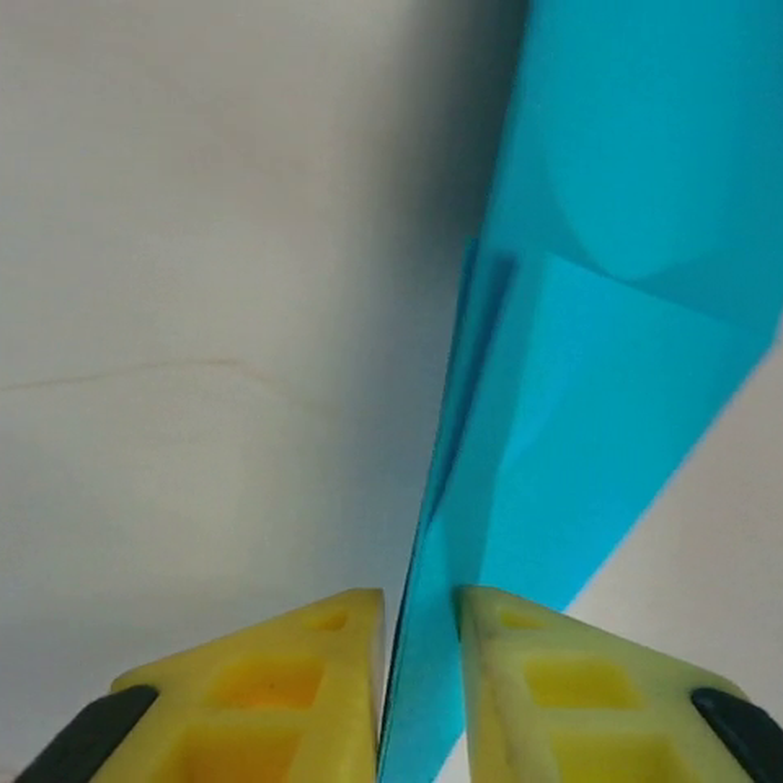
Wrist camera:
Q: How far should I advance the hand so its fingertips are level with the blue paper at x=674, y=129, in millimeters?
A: About 58 millimeters.
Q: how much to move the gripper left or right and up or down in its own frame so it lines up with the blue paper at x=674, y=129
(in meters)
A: Right: 0.046 meters / up: 0.063 meters.
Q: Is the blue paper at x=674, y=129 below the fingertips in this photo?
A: No.
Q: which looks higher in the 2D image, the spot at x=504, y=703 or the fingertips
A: The fingertips.
